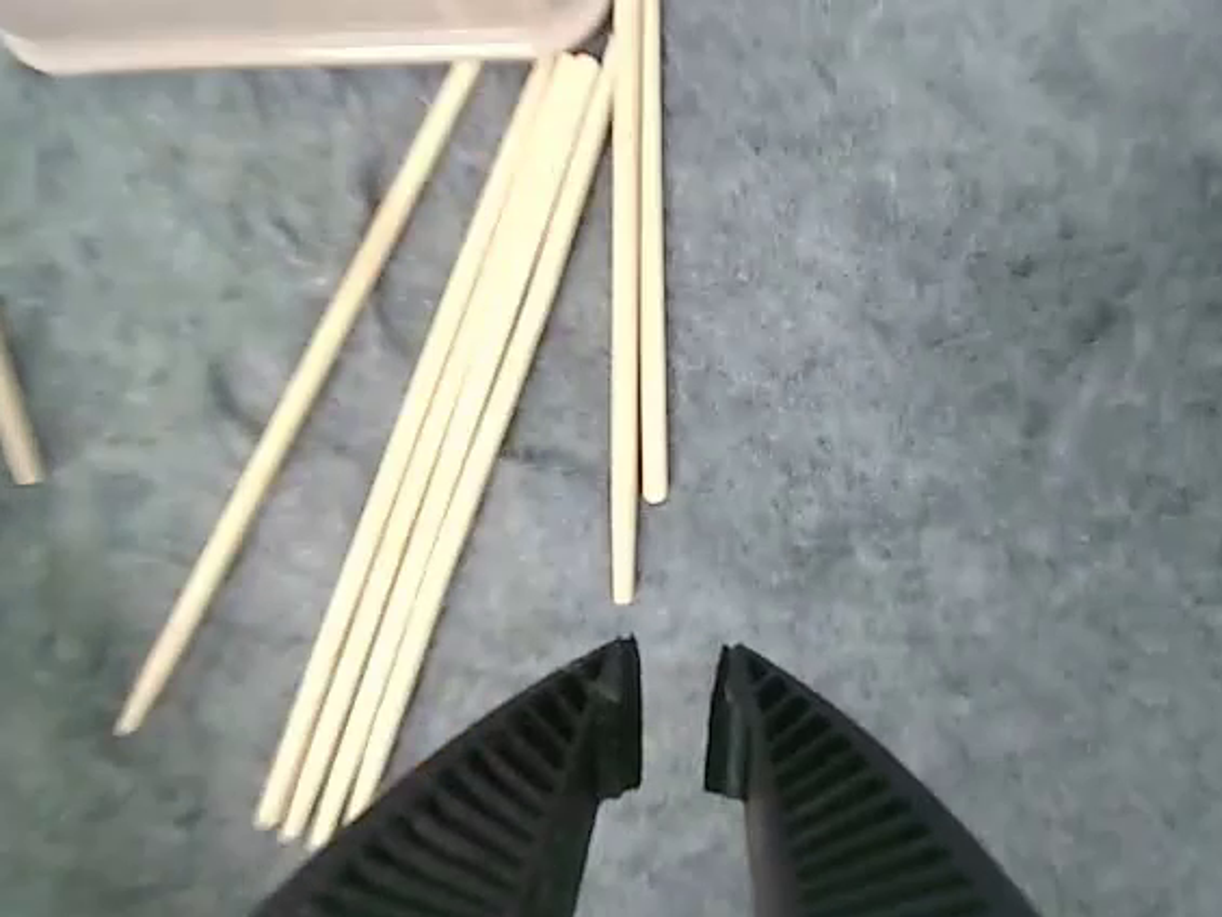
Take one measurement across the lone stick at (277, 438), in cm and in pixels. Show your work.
Physical size ~ 18.3 cm
Endpoints: (127, 732), (469, 66)
Size in pixels = sqrt((469 - 127)**2 + (732 - 66)**2) = 749 px
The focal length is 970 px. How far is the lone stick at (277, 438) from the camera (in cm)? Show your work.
Depth = focal length * physical size / size in pixels = 970 * 18.3 / 749 = 23.7 cm
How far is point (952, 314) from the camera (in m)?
0.221
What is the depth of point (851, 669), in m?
0.229
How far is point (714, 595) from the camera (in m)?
0.231
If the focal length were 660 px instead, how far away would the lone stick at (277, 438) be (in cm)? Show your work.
Depth = focal length * physical size / size in pixels = 660 * 18.3 / 749 = 16.1 cm
